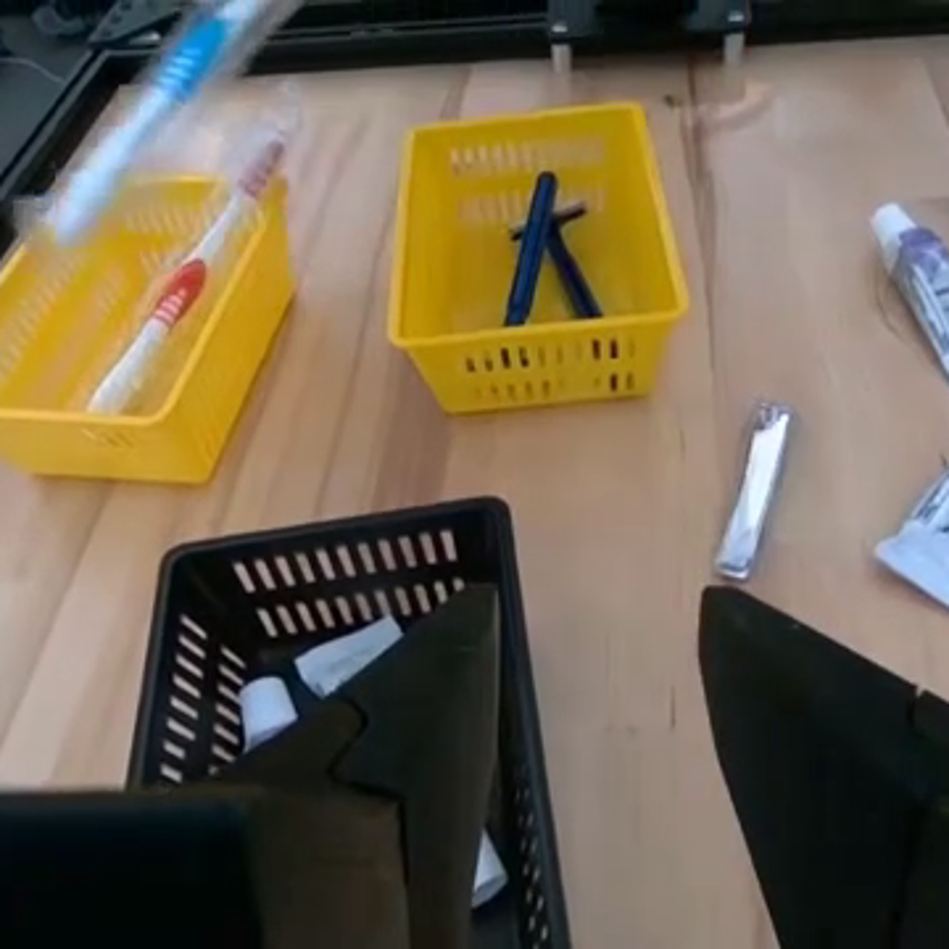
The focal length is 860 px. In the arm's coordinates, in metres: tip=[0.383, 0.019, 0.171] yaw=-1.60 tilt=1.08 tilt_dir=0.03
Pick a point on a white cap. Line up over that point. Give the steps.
White cap: pixel (264, 699)
Going straight down, the gripper lands: below the image
Gap right in the image ≈ -0.109 m
Gap up in the image ≈ 0.071 m
Image right, in the arm's axes = (cos(yaw), sin(yaw)) = (cos(-1.60), sin(-1.60)) = (-0.029, -1.000)
Image up, in the arm's axes = (-sin(yaw), cos(yaw)) = (1.000, -0.029)
Move = gap right × image right + gap up × image up = -0.109 × (-0.029, -1.000) + 0.071 × (1.000, -0.029) = (0.074, 0.107) m
Goal = tip + move = (0.383, 0.019) + (0.074, 0.107) = (0.457, 0.126) m
Length of the move = √(0.074² + 0.107²) = 0.130 m
Lined up already (within 0.02 m)? 0.130 ≥ 0.02, so no
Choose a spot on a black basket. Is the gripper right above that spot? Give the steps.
Black basket: pixel (264, 594)
Going straight down, the gripper lands: below the image
Gap right in the image ≈ -0.112 m
Gap up in the image ≈ 0.104 m
Image right, in the arm's axes = (cos(yaw), sin(yaw)) = (cos(-1.60), sin(-1.60)) = (-0.029, -1.000)
Image up, in the arm's axes = (-sin(yaw), cos(yaw)) = (1.000, -0.029)
Move = gap right × image right + gap up × image up = -0.112 × (-0.029, -1.000) + 0.104 × (1.000, -0.029) = (0.107, 0.109) m
Goal = tip + move = (0.383, 0.019) + (0.107, 0.109) = (0.490, 0.128) m
Length of the move = √(0.107² + 0.109²) = 0.153 m
Lined up (within 0.02 m)? 0.153 ≥ 0.02, so no
